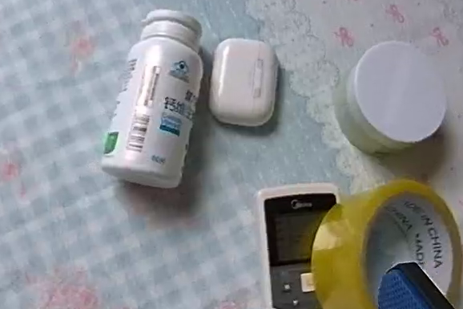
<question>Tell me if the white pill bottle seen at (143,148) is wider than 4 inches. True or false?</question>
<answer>False.</answer>
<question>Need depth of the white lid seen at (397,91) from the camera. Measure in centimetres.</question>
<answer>Approximately 29.3 centimetres.</answer>
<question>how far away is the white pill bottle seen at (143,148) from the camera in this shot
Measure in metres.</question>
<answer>Looks like 0.281 metres.</answer>
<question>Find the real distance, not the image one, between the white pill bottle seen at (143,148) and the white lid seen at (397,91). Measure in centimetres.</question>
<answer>16.4 centimetres or so.</answer>
